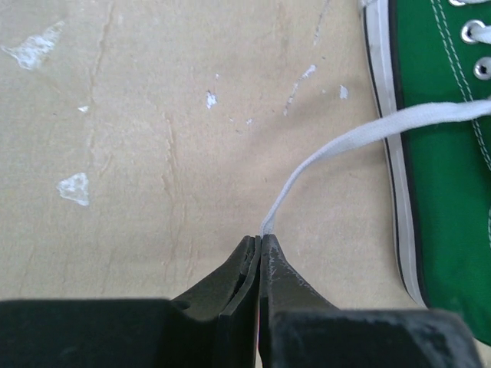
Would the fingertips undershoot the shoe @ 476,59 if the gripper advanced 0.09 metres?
No.
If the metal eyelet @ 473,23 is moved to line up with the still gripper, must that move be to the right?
No.
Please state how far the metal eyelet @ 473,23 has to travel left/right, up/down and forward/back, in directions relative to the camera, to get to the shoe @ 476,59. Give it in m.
Right: 0.002 metres, down: 0.014 metres, forward: 0.003 metres.
